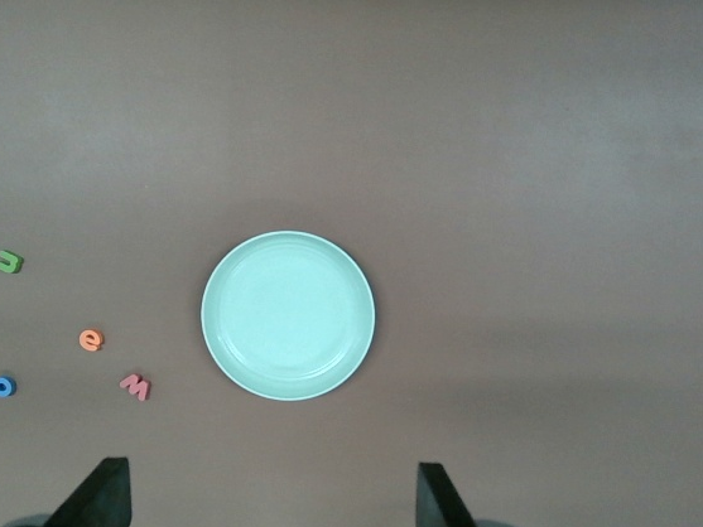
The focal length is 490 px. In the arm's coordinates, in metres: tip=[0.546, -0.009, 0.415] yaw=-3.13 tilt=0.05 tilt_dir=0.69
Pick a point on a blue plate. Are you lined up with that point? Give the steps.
Blue plate: pixel (288, 301)
Where the gripper would land: (309, 294)
Gap right in the image ≈ -0.025 m
Gap up in the image ≈ -0.010 m
Image right, in the arm's axes = (cos(yaw), sin(yaw)) = (cos(-3.13), sin(-3.13)) = (-1.000, -0.012)
Image up, in the arm's axes = (-sin(yaw), cos(yaw)) = (0.012, -1.000)
Move = gap right * image right + gap up * image up = -0.025 * (-1.000, -0.012) + (-0.010) * (0.012, -1.000) = (0.025, 0.010) m
Goal = tip + move = (0.546, -0.009) + (0.025, 0.010) = (0.571, 0.001) m
Distance to move = sqrt(0.025^2 + 0.010^2) = 0.027 m
Lined up (within 0.02 m)? 0.027 >= 0.02, so no
